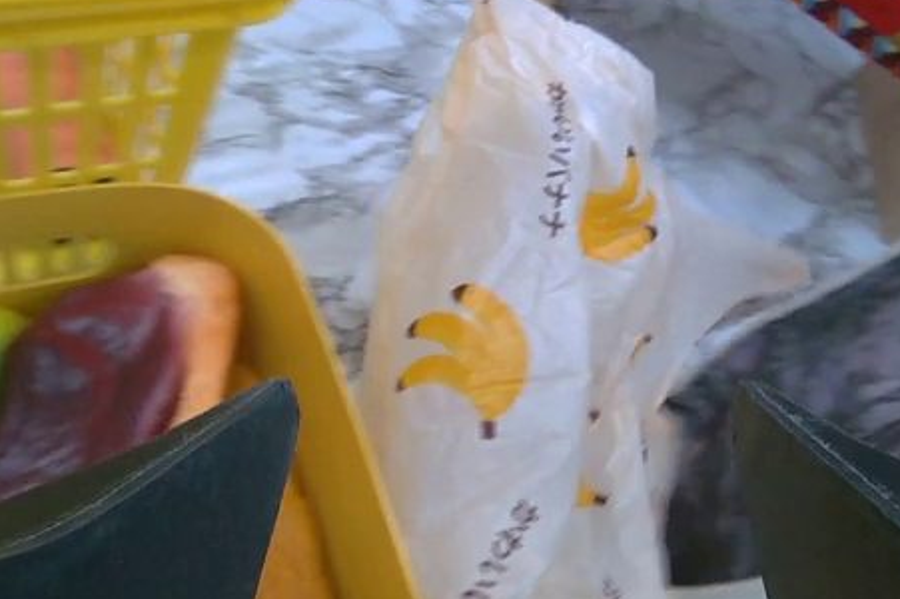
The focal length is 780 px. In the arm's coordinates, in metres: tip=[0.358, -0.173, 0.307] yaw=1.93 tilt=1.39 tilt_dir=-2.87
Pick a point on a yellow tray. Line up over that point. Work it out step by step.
Yellow tray: pixel (342, 492)
Spot straight below the gripper: (307, 582)
Error right in the image: about 0.004 m
Error up in the image: about 0.031 m
Image right, in the arm's axes = (cos(yaw), sin(yaw)) = (cos(1.93), sin(1.93)) = (-0.352, 0.936)
Image up, in the arm's axes = (-sin(yaw), cos(yaw)) = (-0.936, -0.352)
Move = error right * image right + error up * image up = 0.004 * (-0.352, 0.936) + 0.031 * (-0.936, -0.352) = (-0.030, -0.007) m
New position = tip + move = (0.358, -0.173) + (-0.030, -0.007) = (0.328, -0.180) m
Distance to move = sqrt((-0.030)^2 + (-0.007)^2) = 0.031 m
Lined up to begin with (within 0.02 m)? 0.031 >= 0.02, so no
